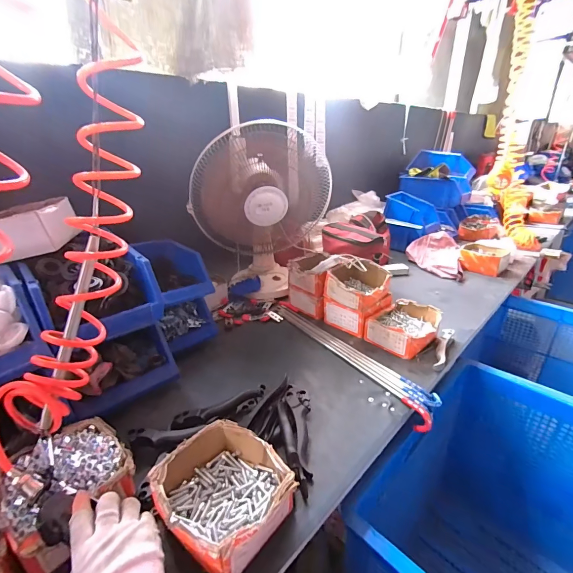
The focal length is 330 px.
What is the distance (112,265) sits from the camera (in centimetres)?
66.8

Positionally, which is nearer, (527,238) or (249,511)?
(249,511)

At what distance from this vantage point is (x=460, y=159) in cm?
201.5

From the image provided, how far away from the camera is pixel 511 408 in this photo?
839 millimetres

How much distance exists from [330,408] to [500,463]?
0.619m

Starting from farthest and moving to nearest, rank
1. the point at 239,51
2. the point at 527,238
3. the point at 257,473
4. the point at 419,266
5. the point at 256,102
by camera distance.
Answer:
the point at 527,238, the point at 419,266, the point at 256,102, the point at 239,51, the point at 257,473

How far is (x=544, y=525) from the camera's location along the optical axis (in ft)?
2.852

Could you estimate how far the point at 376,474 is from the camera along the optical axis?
59.7cm

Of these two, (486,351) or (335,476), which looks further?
(486,351)

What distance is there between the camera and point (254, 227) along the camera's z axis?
1.145 meters

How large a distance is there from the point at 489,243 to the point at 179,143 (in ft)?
4.453

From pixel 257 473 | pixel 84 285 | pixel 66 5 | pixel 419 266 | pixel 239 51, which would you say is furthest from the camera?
pixel 419 266

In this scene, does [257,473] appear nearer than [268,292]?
Yes

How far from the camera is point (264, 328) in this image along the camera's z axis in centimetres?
93.9

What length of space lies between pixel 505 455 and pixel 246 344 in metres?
0.770

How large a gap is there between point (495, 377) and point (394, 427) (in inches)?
15.22

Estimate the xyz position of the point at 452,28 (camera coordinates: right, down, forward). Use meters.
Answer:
(1.105, -1.712, 2.197)

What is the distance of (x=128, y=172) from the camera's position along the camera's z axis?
1.479ft

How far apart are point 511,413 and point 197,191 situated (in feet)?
3.355

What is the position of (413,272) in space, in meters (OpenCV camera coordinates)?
(0.499, -0.054, 1.302)

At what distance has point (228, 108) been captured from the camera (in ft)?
3.753

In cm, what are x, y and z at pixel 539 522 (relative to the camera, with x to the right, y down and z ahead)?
(66.8, 62.5, 87.4)

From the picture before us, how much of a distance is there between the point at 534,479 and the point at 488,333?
1.960 feet
